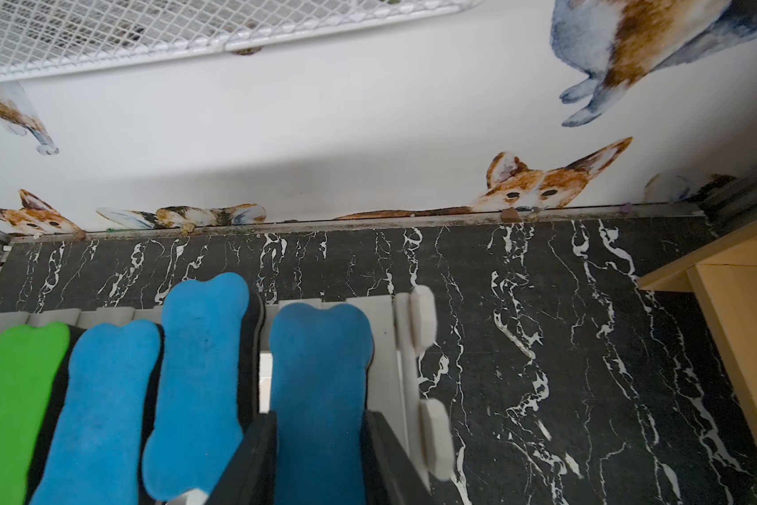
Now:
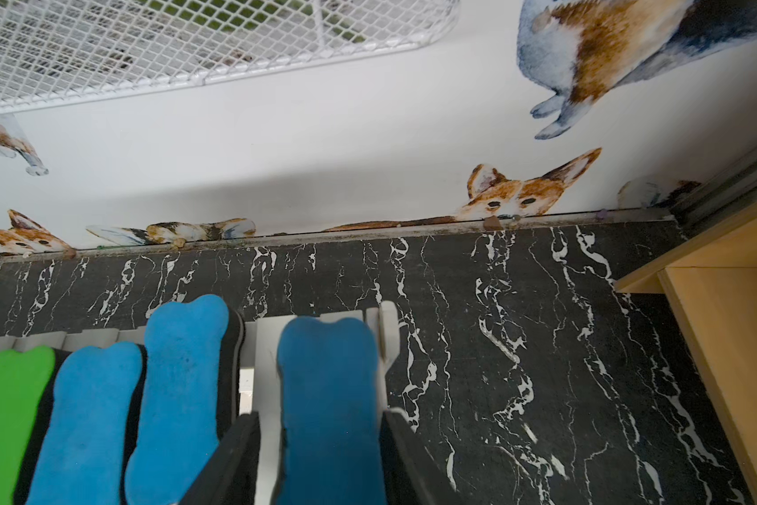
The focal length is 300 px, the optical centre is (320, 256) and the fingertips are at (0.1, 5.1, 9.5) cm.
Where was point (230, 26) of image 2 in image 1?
out of view
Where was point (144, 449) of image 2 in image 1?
[162, 432]
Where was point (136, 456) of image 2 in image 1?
[153, 439]
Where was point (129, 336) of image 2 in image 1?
[145, 315]
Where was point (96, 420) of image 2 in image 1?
[113, 400]
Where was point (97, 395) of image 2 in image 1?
[114, 373]
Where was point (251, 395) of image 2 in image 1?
[270, 383]
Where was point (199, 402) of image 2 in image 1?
[219, 385]
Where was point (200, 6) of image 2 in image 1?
out of view
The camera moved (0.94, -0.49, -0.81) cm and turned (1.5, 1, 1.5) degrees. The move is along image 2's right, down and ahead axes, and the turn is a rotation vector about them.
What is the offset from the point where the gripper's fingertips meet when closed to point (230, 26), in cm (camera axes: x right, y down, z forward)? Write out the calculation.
Same point in image 1: out of view, so can't triangulate
Estimated depth ≈ 14.6 cm
Right of the camera ≈ -4.4 cm
Down from the camera ≈ -10.5 cm
From the fingertips = (right, down, depth) − fingertips = (-4.4, -10.5, 14.6) − (0.1, 5.1, 9.5) = (-4.5, -15.6, 5.1) cm
Would the fingertips close on that exact spot? no
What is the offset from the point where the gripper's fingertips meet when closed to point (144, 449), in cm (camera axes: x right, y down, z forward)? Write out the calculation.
Same point in image 1: (162, 432)
Lens distortion: small
With the camera's turn undone = (162, 432) rotated by (-1.5, -1, -1.5) degrees = (158, 449)
Parallax in x = 158 − 144 = 14 px
Pixels from centre = 158 − 320 = -162 px
Depth = (focal length × move right − pixels from centre × move ahead) / parallax = (300 × 0.94 − (-162) × (-0.81)) / 14 = (282 − 131.22) / 14 = 150.78 / 14 = 10.8 cm
Right of the camera ≈ -6.3 cm
Down from the camera ≈ 6.5 cm
From the fingertips = (right, down, depth) − fingertips = (-6.3, 6.5, 10.8) − (0.1, 5.1, 9.5) = (-6.4, 1.4, 1.3) cm
Would the fingertips close on that exact spot? no
